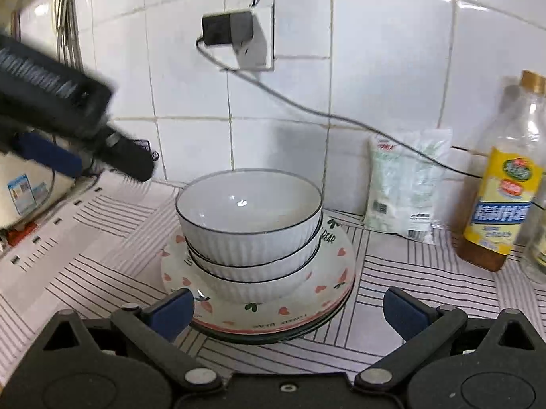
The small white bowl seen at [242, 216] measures 104 mm across.
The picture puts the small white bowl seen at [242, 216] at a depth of 264 mm.
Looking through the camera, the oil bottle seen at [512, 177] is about 266 mm away.
